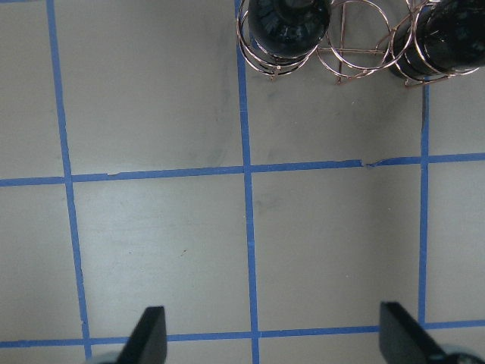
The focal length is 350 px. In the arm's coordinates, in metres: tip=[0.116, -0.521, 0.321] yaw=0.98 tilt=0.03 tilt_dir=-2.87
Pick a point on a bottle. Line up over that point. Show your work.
Bottle: pixel (286, 28)
Going straight down, the gripper lands at: (259, 207)
Gap right in the image: about 0.022 m
Gap up in the image: about 0.174 m
Image right, in the arm's axes = (cos(yaw), sin(yaw)) = (cos(0.98), sin(0.98)) = (0.557, 0.830)
Image up, in the arm's axes = (-sin(yaw), cos(yaw)) = (-0.830, 0.557)
Move = gap right * image right + gap up * image up = 0.022 * (0.557, 0.830) + 0.174 * (-0.830, 0.557) = (-0.132, 0.115) m
Goal = tip + move = (0.116, -0.521) + (-0.132, 0.115) = (-0.016, -0.406) m
Distance to move = sqrt((-0.132)^2 + 0.115^2) = 0.175 m
Lined up to begin with (within 0.02 m)? 0.175 >= 0.02, so no
